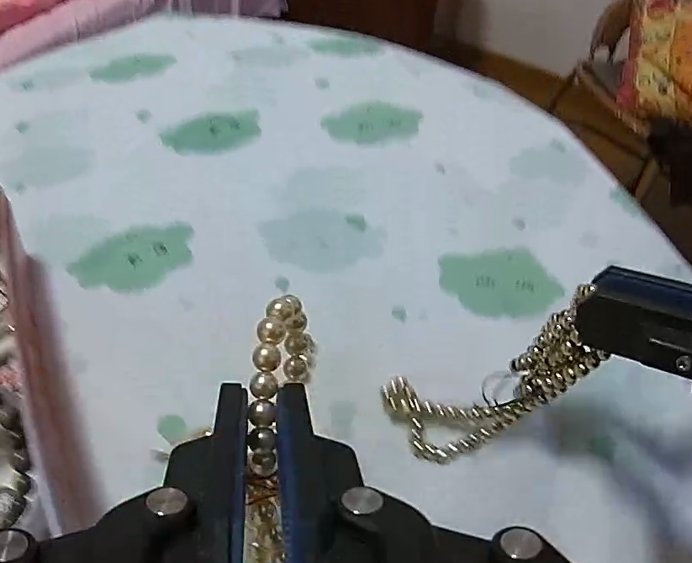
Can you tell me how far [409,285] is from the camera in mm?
250

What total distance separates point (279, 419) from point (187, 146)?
0.244 m

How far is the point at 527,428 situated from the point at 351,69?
0.987 feet

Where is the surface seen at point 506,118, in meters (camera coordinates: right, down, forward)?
(0.123, -0.118, 0.359)

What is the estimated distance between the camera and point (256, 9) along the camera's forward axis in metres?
1.397

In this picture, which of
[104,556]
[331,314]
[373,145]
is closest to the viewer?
[104,556]

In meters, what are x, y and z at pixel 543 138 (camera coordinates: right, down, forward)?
(0.145, -0.100, 0.345)

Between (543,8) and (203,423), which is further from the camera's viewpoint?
(543,8)

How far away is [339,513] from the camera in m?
0.080

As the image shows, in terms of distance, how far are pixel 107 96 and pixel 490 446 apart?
339mm

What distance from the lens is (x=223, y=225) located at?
0.865ft

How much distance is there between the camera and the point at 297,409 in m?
0.110

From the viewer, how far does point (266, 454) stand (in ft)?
0.384

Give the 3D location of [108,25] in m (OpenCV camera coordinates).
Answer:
(-0.489, -0.552, 0.926)

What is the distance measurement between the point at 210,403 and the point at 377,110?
241 millimetres

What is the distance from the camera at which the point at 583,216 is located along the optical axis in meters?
0.292

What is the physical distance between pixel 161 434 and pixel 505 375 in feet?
0.480

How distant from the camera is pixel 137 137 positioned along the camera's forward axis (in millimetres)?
308

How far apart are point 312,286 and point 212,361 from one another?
0.061 meters

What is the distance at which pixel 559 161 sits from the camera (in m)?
0.328

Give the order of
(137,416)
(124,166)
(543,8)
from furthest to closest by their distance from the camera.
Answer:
(543,8) > (124,166) > (137,416)

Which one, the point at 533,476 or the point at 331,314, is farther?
the point at 331,314

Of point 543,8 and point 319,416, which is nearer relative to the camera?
point 319,416
